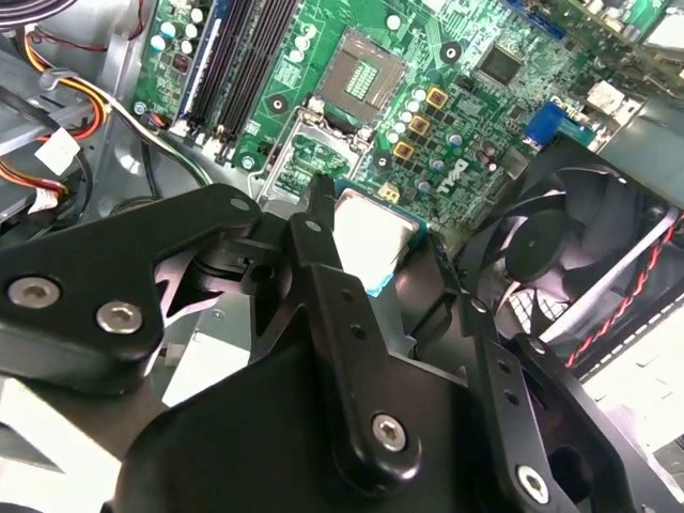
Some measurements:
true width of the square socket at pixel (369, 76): 4.1 cm
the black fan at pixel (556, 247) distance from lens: 18.3 cm
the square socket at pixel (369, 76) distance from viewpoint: 24.9 cm
